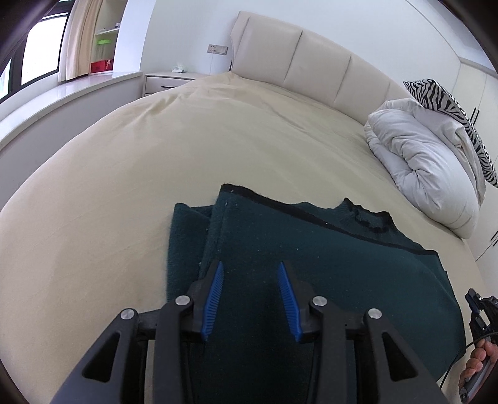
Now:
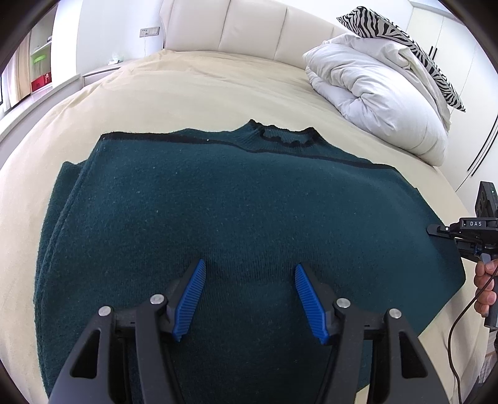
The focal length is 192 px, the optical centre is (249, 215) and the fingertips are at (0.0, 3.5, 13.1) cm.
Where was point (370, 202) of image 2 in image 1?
[422, 291]
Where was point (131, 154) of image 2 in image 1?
[268, 223]
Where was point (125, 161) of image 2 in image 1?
[265, 232]
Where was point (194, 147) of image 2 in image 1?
[315, 228]
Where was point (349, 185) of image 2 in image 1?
[411, 274]
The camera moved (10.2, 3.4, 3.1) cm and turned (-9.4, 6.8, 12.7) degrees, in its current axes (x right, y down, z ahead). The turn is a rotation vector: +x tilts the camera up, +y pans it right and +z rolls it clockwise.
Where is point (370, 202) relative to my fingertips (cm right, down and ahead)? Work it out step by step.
Same point in image 1: (422, 291)
Lens distortion: too large to triangulate
Estimated depth ≈ 18.2 cm
Right of the camera ≈ 13.5 cm
Down from the camera ≈ -1.5 cm
Offset = (right, down, depth) - fingertips = (13.5, -1.5, 18.2) - (0.0, 3.5, 13.1) = (13.5, -5.0, 5.1) cm
If I closed now, would that point be between the fingertips? no
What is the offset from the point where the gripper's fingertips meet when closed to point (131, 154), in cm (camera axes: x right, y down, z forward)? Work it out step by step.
Same point in image 1: (268, 223)
Lens distortion: too large to triangulate
Estimated depth ≈ 14.5 cm
Right of the camera ≈ -10.8 cm
Down from the camera ≈ -5.6 cm
Offset = (right, down, depth) - fingertips = (-10.8, -5.6, 14.5) - (0.0, 3.5, 13.1) = (-10.8, -9.1, 1.4) cm
If I closed now, would that point be between the fingertips? no
